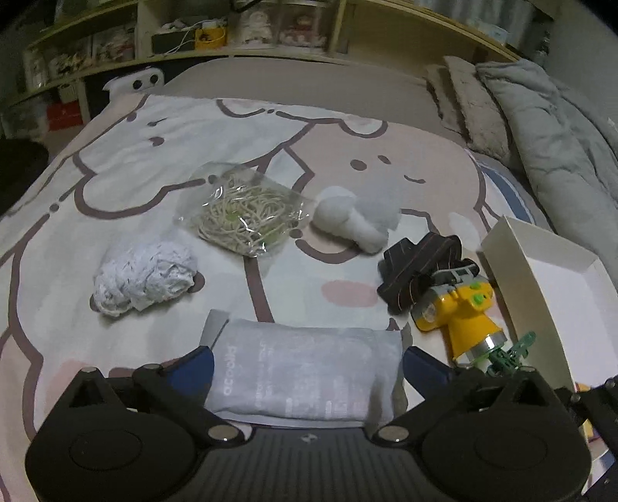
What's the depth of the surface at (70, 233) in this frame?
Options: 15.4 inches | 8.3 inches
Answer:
8.3 inches
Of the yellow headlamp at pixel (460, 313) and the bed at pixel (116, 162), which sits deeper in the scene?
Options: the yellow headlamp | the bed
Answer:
the bed
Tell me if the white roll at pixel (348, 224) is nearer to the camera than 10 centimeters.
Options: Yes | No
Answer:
No
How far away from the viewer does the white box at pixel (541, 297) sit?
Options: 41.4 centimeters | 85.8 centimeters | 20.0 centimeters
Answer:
20.0 centimeters
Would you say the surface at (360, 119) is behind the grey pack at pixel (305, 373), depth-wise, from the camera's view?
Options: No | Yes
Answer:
Yes
